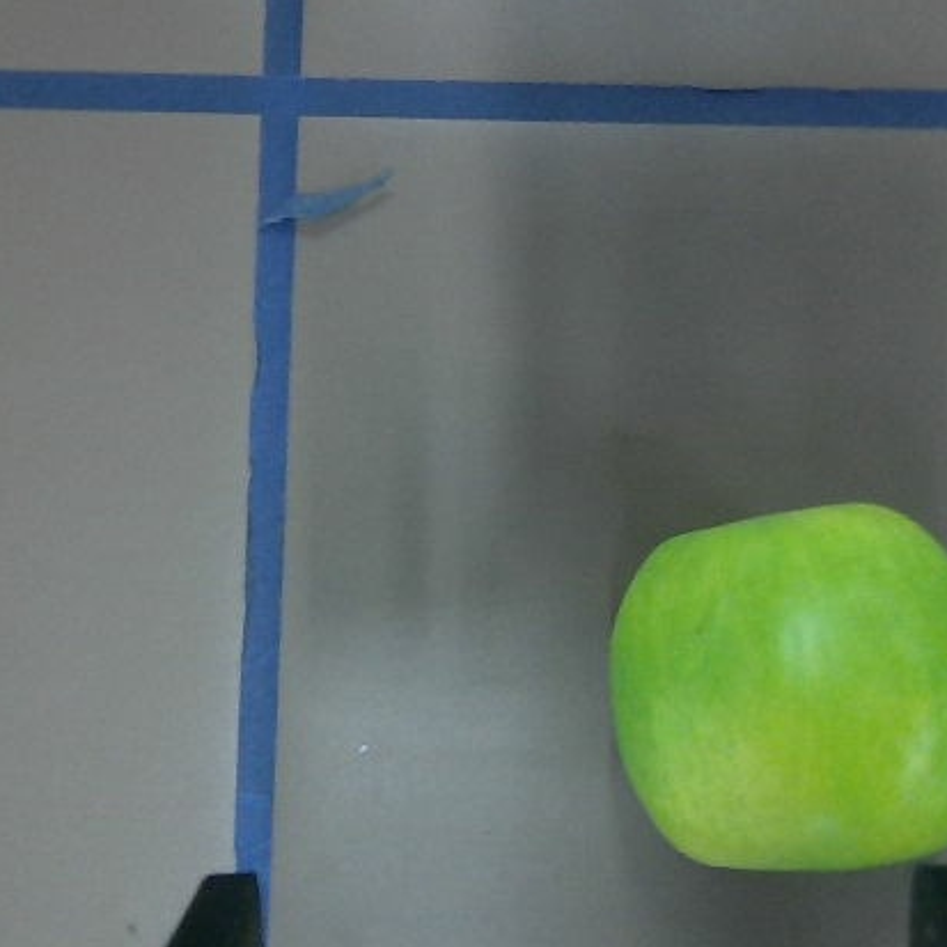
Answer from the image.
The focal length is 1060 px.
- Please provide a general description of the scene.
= A green, apple-like fruit rests on a plain grey surface, partly cut off by the right edge of the view. Strips of blue tape cross near the upper left, and a small loose piece of tape sticks out from the vertical strip. Dark gripper tips are visible at the bottom corners.
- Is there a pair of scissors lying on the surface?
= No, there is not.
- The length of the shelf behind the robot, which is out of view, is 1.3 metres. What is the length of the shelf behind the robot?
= It is 1.3 metres.
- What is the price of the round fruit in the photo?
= The photo cannot show its price.
- In this image, how far are the gripper's fingertips from the green apple at column 815, row 684 (meters)? Just the number.
= 0.064
